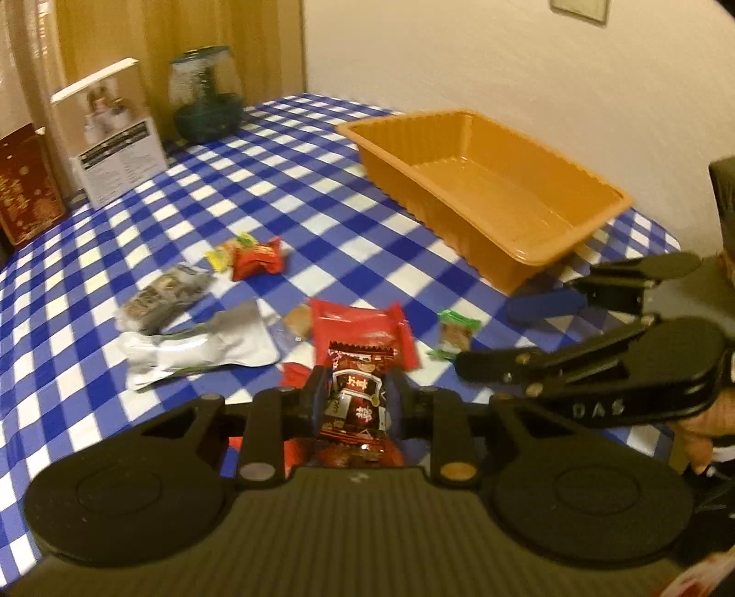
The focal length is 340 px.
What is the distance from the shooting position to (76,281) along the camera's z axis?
0.278 metres

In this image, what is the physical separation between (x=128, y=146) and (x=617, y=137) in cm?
68.5

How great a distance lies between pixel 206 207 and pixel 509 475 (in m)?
0.387

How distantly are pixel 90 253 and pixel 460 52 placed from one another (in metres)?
0.596

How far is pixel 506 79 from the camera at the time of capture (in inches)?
16.23

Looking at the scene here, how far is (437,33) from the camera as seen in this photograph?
0.436 m

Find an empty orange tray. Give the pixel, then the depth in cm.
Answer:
(460, 230), 26.3 cm

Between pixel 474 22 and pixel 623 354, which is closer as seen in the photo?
pixel 623 354

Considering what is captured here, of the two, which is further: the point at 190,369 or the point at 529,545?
the point at 190,369

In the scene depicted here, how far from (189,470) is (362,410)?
0.311ft

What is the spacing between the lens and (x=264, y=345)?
22.9 centimetres

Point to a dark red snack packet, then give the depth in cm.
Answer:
(359, 404), 14.3 cm

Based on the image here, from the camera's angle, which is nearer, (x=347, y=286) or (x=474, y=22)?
(x=347, y=286)

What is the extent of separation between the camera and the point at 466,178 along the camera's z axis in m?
0.396

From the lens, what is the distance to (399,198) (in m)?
0.339

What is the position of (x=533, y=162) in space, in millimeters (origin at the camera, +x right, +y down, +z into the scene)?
(210, -153, 352)

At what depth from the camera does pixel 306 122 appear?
546mm

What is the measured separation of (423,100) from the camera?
53.6 centimetres

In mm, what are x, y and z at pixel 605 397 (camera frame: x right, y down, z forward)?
(87, 38, 93)
